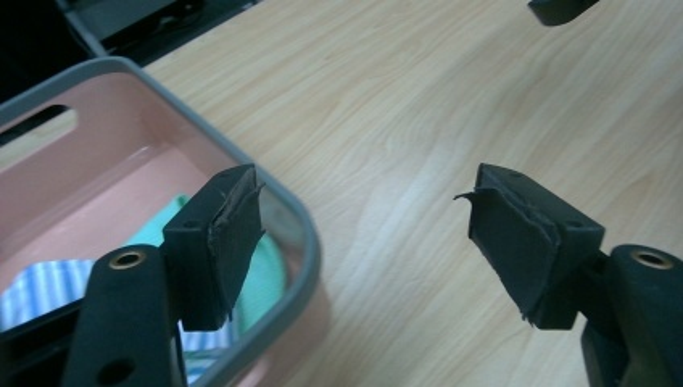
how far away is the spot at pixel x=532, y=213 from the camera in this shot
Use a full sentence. The spot at pixel x=532, y=213 appears at a camera distance of 7.8 cm.
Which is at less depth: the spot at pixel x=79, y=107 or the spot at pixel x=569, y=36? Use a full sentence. Of the spot at pixel x=79, y=107 and the spot at pixel x=569, y=36, the one in front from the camera's view is the spot at pixel x=79, y=107.
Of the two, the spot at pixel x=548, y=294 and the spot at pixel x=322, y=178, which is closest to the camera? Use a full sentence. Depth-wise, of the spot at pixel x=548, y=294 and the spot at pixel x=322, y=178, the nearer is the spot at pixel x=548, y=294.
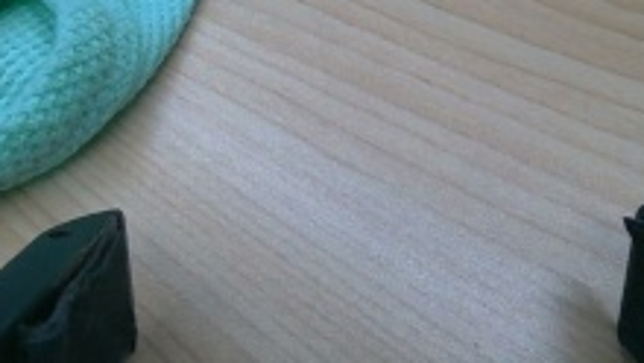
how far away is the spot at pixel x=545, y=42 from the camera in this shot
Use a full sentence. The spot at pixel x=545, y=42 appears at a camera distance of 13.4 cm.
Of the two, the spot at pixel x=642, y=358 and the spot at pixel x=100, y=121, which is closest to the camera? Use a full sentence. Depth-wise, of the spot at pixel x=642, y=358 and the spot at pixel x=100, y=121, the nearer is the spot at pixel x=642, y=358.
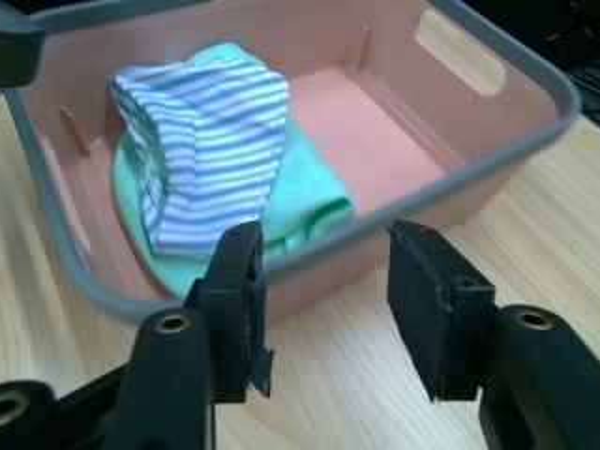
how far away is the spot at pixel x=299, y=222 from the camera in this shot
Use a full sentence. The spot at pixel x=299, y=222 appears at a camera distance of 22.6 cm.
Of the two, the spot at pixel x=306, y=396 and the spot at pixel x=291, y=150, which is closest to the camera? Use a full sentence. Depth-wise, of the spot at pixel x=306, y=396 and the spot at pixel x=291, y=150, the nearer is the spot at pixel x=306, y=396.
